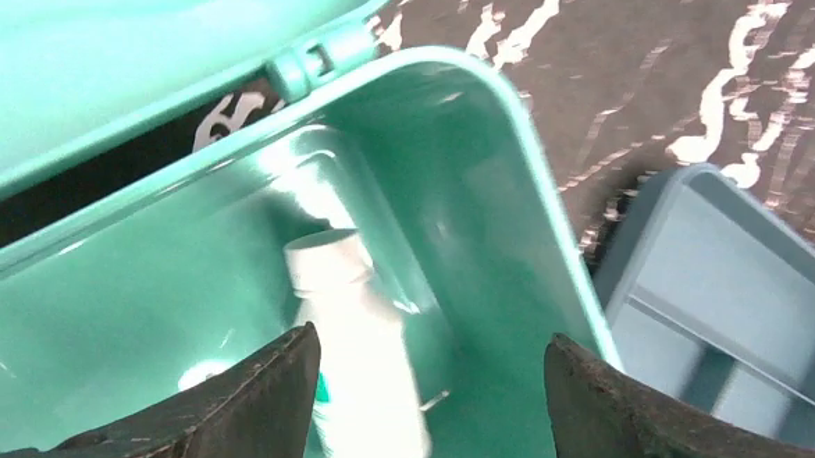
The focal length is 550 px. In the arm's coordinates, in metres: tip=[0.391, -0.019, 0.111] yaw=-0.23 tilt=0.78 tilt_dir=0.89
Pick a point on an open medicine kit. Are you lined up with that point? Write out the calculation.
Open medicine kit: pixel (543, 202)
Spot straight below the gripper: (367, 296)
Offset right in the picture: about 0.021 m
Offset up in the picture: about 0.039 m
Picture right, in the arm's axes = (cos(yaw), sin(yaw)) = (cos(-0.23), sin(-0.23)) = (0.974, -0.228)
Picture up, in the arm's axes = (-sin(yaw), cos(yaw)) = (0.228, 0.974)
Move = offset right * picture right + offset up * picture up = 0.021 * (0.974, -0.228) + 0.039 * (0.228, 0.974) = (0.029, 0.033) m
Goal = tip + move = (0.391, -0.019) + (0.029, 0.033) = (0.420, 0.014) m
Distance to move = sqrt(0.029^2 + 0.033^2) = 0.044 m
Lined up (within 0.02 m)? 0.044 >= 0.02, so no
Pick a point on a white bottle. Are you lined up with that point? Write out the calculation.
White bottle: pixel (355, 369)
Spot straight below the gripper: (367, 296)
Offset right in the picture: about -0.006 m
Offset up in the picture: about -0.026 m
Picture right, in the arm's axes = (cos(yaw), sin(yaw)) = (cos(-0.23), sin(-0.23)) = (0.974, -0.228)
Picture up, in the arm's axes = (-sin(yaw), cos(yaw)) = (0.228, 0.974)
Move = offset right * picture right + offset up * picture up = -0.006 * (0.974, -0.228) + (-0.026) * (0.228, 0.974) = (-0.012, -0.024) m
Goal = tip + move = (0.391, -0.019) + (-0.012, -0.024) = (0.379, -0.043) m
Distance to move = sqrt((-0.012)^2 + (-0.024)^2) = 0.027 m
Lined up (within 0.02 m)? 0.027 >= 0.02, so no
